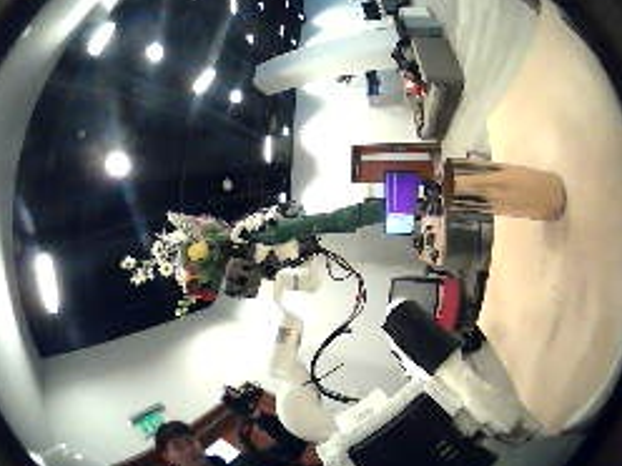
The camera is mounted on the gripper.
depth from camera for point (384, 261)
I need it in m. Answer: approximately 2.572 metres
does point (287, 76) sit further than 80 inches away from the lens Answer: yes
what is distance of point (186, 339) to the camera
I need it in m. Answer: approximately 1.967 metres
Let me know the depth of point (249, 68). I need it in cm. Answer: approximately 305.1 centimetres
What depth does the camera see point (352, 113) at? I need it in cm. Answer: approximately 404.9 centimetres
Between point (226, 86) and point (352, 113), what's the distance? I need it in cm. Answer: approximately 283.9 centimetres
